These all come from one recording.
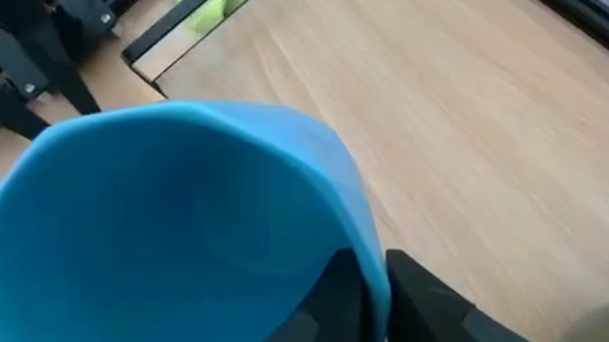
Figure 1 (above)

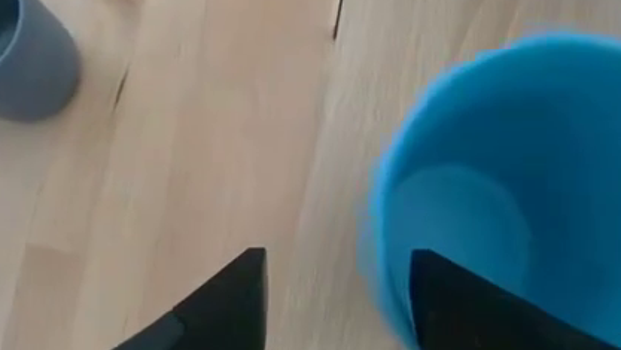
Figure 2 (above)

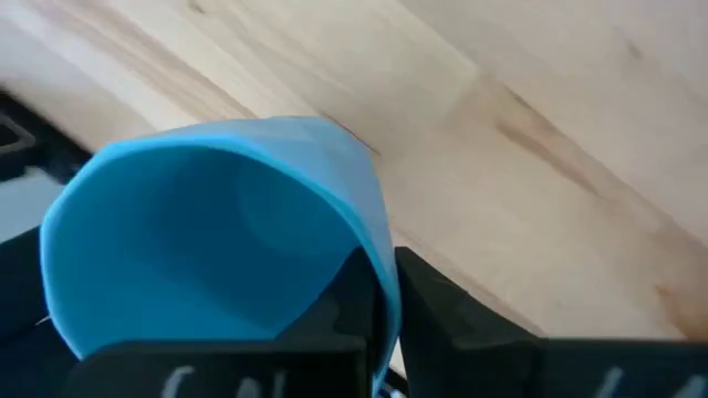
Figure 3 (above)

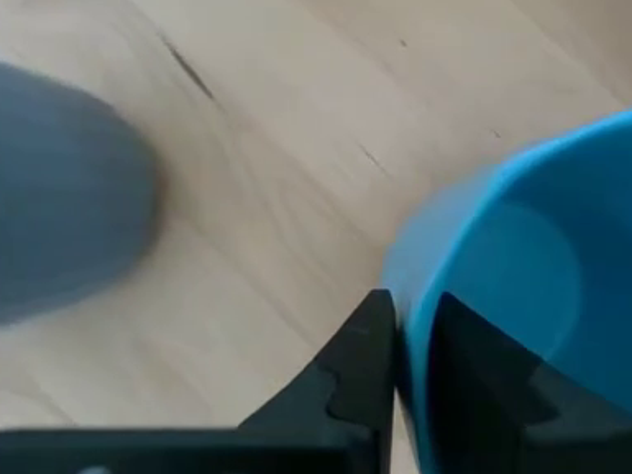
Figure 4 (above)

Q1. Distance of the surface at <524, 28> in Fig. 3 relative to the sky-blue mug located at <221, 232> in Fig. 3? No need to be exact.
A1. Approx. 165mm.

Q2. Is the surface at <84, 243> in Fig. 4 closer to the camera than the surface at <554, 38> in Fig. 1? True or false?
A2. True.

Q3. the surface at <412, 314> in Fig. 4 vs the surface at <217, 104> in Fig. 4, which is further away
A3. The surface at <217, 104> in Fig. 4.

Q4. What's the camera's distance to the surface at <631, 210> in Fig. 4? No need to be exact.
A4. Approx. 125mm.

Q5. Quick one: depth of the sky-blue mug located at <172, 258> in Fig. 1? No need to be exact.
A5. Approx. 157mm.

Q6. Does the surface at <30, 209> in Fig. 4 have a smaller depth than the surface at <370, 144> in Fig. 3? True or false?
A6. True.

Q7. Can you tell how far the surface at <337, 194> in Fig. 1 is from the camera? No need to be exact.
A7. Approx. 84mm.

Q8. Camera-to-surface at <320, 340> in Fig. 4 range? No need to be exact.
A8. Approx. 203mm.

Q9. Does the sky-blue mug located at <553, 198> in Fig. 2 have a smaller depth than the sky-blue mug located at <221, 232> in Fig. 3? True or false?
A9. False.

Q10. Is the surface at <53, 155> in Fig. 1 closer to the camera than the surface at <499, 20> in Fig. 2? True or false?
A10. True.

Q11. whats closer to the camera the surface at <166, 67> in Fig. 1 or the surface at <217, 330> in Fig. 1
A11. The surface at <217, 330> in Fig. 1.

